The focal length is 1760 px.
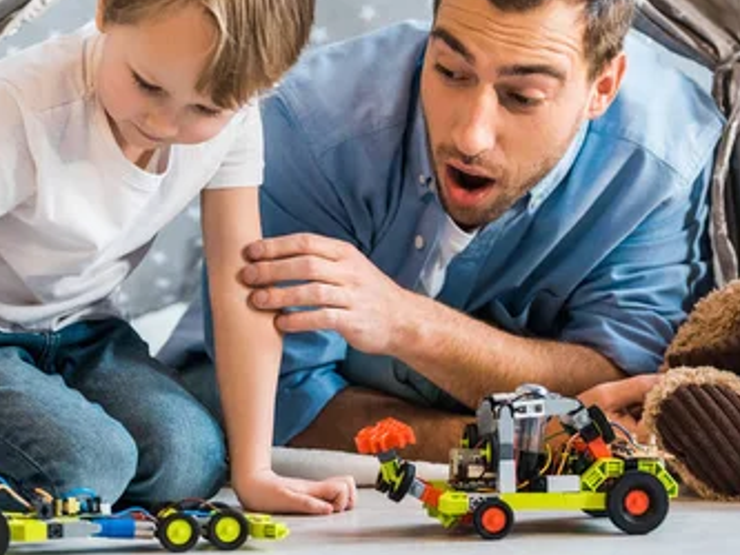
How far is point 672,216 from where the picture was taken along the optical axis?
2.26 meters

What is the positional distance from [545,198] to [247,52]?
0.65 meters

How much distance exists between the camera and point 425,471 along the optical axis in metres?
2.03

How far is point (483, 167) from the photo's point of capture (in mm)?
2012

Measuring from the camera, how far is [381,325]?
2.04m

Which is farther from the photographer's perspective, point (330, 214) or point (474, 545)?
point (330, 214)

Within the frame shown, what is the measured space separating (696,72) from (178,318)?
0.94 m

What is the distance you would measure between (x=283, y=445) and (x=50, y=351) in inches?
15.1

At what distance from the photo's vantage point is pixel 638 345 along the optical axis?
7.13ft

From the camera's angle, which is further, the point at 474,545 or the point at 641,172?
the point at 641,172

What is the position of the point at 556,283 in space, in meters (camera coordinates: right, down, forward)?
(0.24, 0.01, 2.24)

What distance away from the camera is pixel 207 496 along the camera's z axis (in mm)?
1971

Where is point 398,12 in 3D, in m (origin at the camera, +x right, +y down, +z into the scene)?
(0.05, -0.41, 2.74)

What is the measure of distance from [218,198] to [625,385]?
0.53m

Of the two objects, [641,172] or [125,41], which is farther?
[641,172]

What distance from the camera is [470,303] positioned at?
2.25m

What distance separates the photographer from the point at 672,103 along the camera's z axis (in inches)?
89.6

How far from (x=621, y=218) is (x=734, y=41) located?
32 cm

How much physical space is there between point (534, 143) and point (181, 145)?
0.42m

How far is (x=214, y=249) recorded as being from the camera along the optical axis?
192 cm

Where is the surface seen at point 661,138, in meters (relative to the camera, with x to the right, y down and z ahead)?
(0.37, -0.18, 2.23)
